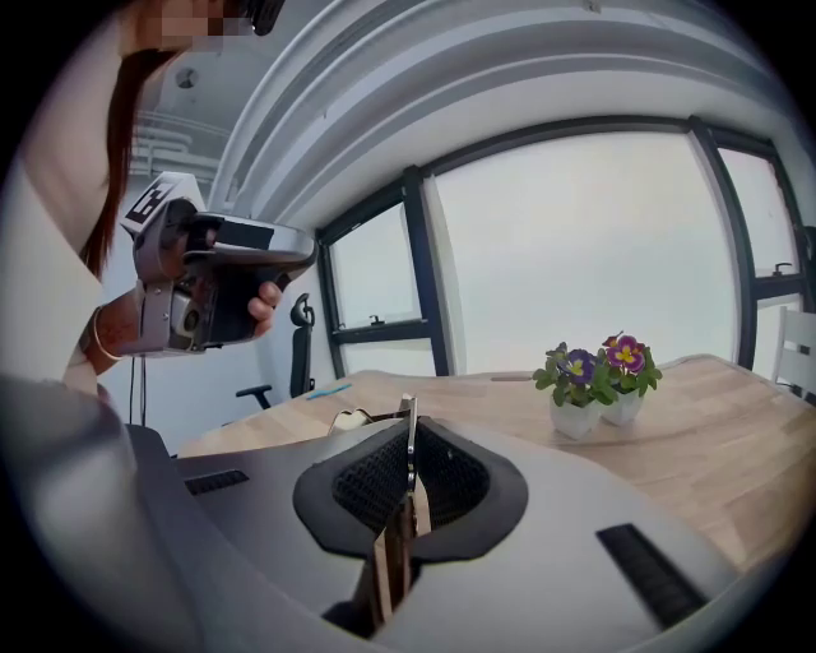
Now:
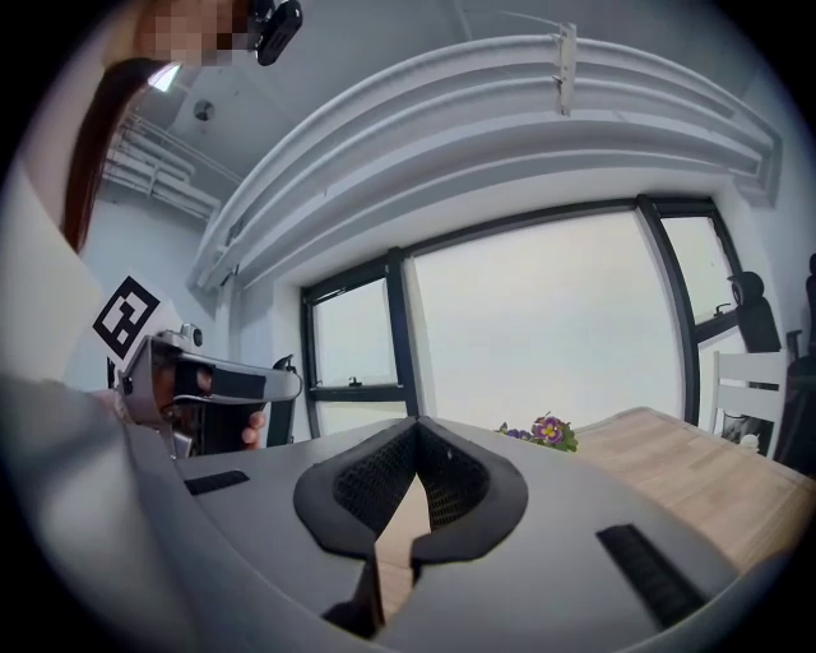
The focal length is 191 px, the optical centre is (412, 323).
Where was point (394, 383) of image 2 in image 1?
[418, 318]
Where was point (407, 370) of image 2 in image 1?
[432, 304]
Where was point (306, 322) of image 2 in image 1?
[324, 264]
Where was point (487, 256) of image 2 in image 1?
[521, 169]
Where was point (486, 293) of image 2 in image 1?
[522, 211]
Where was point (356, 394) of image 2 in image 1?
[378, 333]
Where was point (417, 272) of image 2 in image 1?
[439, 193]
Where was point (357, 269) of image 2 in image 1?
[372, 198]
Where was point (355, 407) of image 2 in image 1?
[378, 347]
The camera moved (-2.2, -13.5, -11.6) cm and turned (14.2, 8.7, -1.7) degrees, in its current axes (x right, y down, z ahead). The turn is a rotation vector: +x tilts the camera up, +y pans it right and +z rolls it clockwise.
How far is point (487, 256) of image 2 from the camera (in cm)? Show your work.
Same point in image 1: (521, 169)
Lens distortion: too large to triangulate
Depth by eye ~ 106.7 cm
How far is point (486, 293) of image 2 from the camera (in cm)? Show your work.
Same point in image 1: (522, 211)
Lens distortion: too large to triangulate
Depth by eye ~ 104.9 cm
